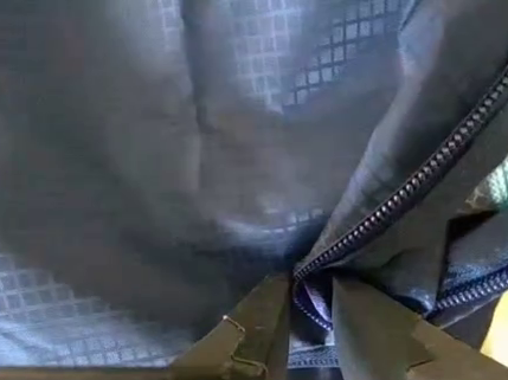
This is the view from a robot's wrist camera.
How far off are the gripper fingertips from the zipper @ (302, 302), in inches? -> 0.5 inches
